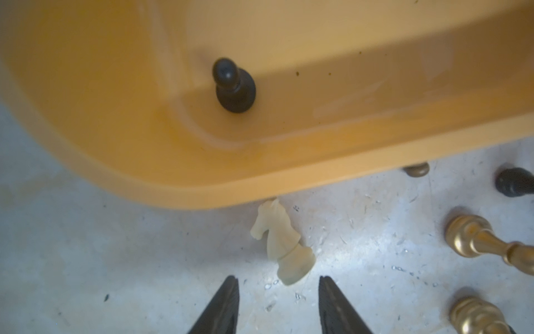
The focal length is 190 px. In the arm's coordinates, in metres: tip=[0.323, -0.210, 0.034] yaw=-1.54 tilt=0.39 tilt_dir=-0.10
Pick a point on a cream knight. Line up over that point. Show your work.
Cream knight: pixel (278, 231)
Going straight down, the gripper lands at: (271, 263)
Gap right in the image ≈ 0.005 m
Gap up in the image ≈ 0.018 m
Image right, in the arm's axes = (cos(yaw), sin(yaw)) = (cos(-1.54), sin(-1.54)) = (0.031, -1.000)
Image up, in the arm's axes = (-sin(yaw), cos(yaw)) = (1.000, 0.031)
Move = gap right × image right + gap up × image up = 0.005 × (0.031, -1.000) + 0.018 × (1.000, 0.031) = (0.018, -0.004) m
Goal = tip + move = (0.323, -0.210) + (0.018, -0.004) = (0.341, -0.214) m
Distance to move = √(0.018² + (-0.004)²) = 0.018 m
Lined up to begin with (within 0.02 m)? 0.018 < 0.02, so yes
